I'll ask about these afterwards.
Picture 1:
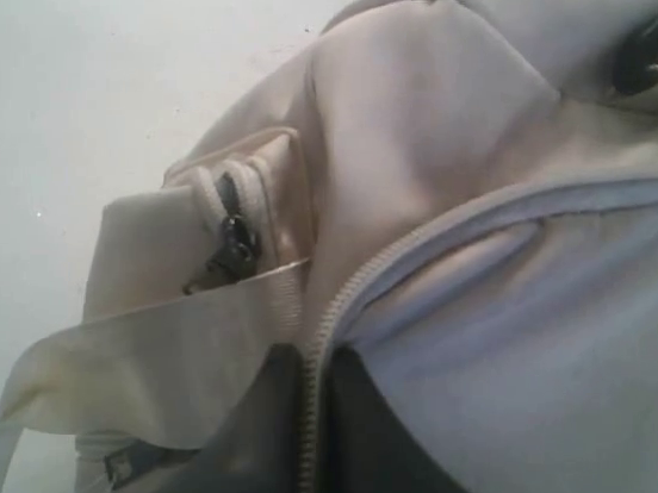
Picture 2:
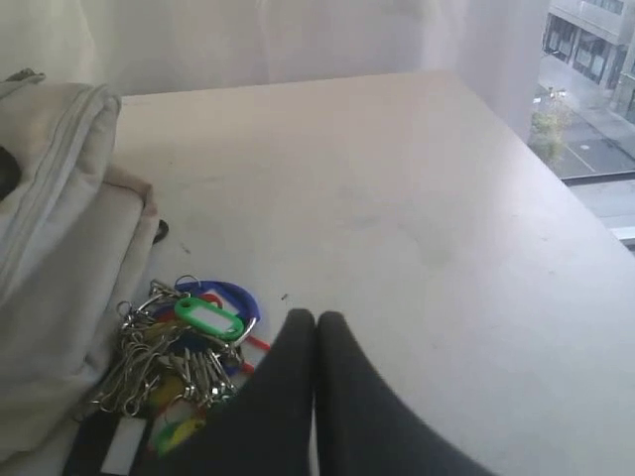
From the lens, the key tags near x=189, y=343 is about 0.30 metres away.
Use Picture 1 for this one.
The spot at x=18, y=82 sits 0.28 metres from the camera.
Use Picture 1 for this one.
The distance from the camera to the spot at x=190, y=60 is 0.31 metres.
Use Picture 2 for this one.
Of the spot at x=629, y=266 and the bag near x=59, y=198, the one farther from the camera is the spot at x=629, y=266.
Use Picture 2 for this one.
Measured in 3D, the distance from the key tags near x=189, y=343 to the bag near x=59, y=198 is 0.11 metres.
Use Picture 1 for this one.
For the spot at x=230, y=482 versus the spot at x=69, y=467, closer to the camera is the spot at x=230, y=482.
